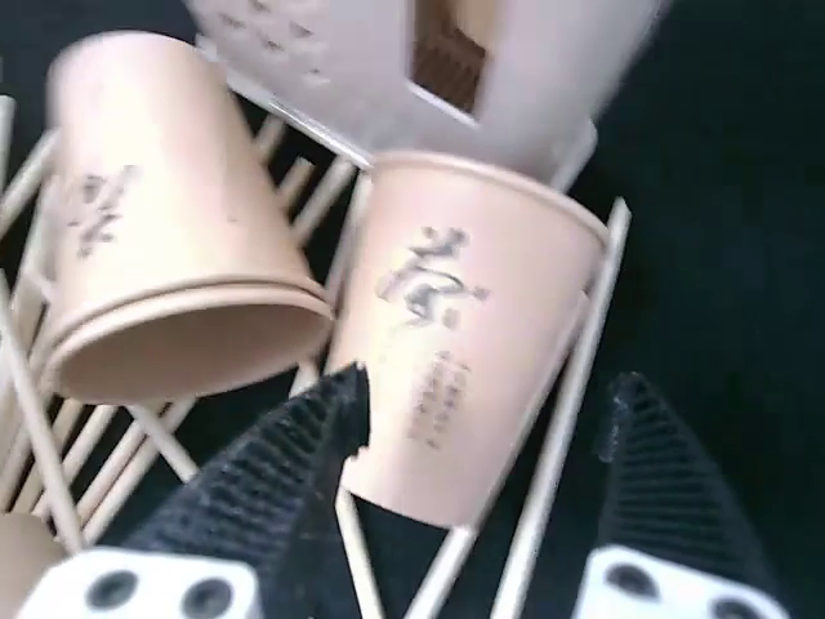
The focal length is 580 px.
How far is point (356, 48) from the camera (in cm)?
16.3
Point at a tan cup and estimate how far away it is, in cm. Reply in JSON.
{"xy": [187, 295], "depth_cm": 13.6}
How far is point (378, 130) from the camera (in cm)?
20.1
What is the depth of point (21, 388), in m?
0.207
